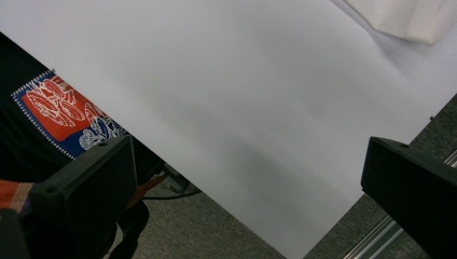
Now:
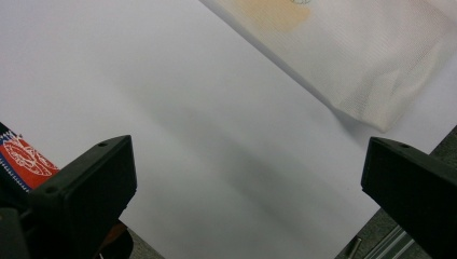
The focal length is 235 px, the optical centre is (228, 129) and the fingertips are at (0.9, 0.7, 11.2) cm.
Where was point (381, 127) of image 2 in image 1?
[429, 41]
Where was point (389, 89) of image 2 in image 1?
[437, 3]
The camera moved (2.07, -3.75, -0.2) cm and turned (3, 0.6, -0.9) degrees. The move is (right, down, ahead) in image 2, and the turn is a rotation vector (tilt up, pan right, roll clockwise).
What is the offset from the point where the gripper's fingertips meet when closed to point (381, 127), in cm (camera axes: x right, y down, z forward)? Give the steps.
Same point in image 1: (429, 41)
Lens distortion: small
Without the rotation = (429, 41) rotated by (-3, -0.6, 0.9) degrees = (423, 59)
Disparity in y = 59 - 127 = -68 px
Pixels from centre = 59 - 129 = -70 px
Depth = (focal length · move down - pixels from centre · move ahead) / disparity = (235 · (-3.75) - (-70) · (-0.2)) / (-68) = (-881.25 - 14) / (-68) = -895.25 / (-68) = 13.2 cm
Right of the camera = (x - centre x) · depth / focal length = (381 - 228) · 13.2 / 235 = 8.6 cm
Down from the camera = (y - centre y) · depth / focal length = (127 - 129) · 13.2 / 235 = -0.1 cm
Offset = (right, down, depth) - fingertips = (8.6, -0.1, 13.2) - (0.9, 0.7, 11.2) = (7.7, -0.8, 2.0) cm
Between the fingers? no
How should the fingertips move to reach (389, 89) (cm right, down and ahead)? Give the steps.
Same point in image 1: (437, 3)
Lens distortion: small
Without the rotation = (437, 3) rotated by (-3, -0.6, 0.9) degrees = (429, 23)
Disparity in y = 23 - 89 = -66 px
Pixels from centre = 23 - 129 = -106 px
Depth = (focal length · move down - pixels from centre · move ahead) / disparity = (235 · (-3.75) - (-106) · (-0.2)) / (-66) = (-881.25 - 21.2) / (-66) = -902.45 / (-66) = 13.7 cm
Right of the camera = (x - centre x) · depth / focal length = (389 - 228) · 13.7 / 235 = 9.4 cm
Down from the camera = (y - centre y) · depth / focal length = (89 - 129) · 13.7 / 235 = -2.3 cm
Offset = (right, down, depth) - fingertips = (9.4, -2.3, 13.7) - (0.9, 0.7, 11.2) = (8.5, -3.0, 2.5) cm
Between the fingers? no
